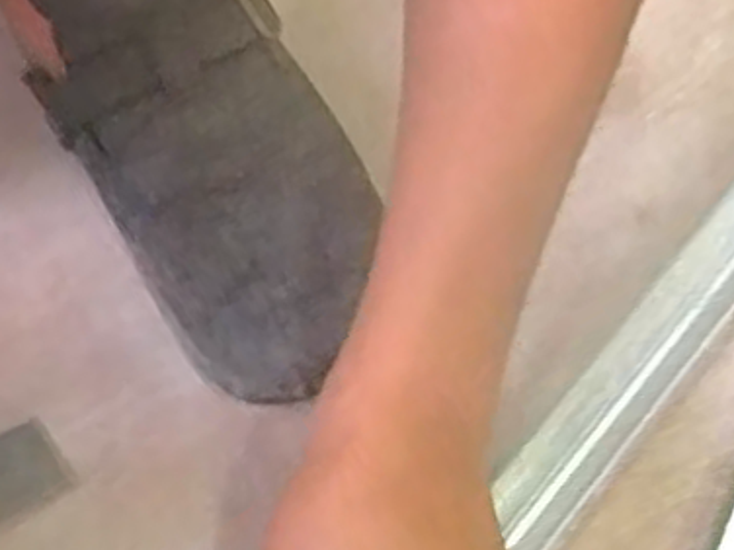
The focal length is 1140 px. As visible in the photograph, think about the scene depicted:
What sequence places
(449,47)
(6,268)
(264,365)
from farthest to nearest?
(6,268)
(264,365)
(449,47)

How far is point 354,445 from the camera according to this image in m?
0.342

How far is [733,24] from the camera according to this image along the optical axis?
0.581 meters

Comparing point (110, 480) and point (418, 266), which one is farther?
point (110, 480)

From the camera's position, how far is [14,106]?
552mm

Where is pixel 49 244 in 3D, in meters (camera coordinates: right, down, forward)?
(-0.146, -0.014, 0.518)

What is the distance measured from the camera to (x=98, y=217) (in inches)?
20.79

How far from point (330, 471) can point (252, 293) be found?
14.1 centimetres

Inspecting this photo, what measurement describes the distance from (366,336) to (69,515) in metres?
0.186

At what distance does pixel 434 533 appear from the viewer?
13.46 inches

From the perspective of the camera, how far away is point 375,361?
0.345 metres

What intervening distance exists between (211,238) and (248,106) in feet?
0.202

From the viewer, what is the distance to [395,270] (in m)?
0.341

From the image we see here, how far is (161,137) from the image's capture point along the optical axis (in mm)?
473

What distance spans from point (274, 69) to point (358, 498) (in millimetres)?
232

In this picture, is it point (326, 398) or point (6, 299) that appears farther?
point (6, 299)

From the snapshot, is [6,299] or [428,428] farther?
[6,299]

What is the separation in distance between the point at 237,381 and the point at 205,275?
0.150 feet

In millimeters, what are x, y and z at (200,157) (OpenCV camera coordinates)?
(-70, -49, 474)

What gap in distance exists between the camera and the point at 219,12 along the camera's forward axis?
1.625ft

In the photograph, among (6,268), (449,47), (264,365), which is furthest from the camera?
(6,268)

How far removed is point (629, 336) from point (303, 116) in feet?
0.558

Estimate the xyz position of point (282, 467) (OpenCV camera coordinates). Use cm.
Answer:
(-3.6, 8.0, 47.2)
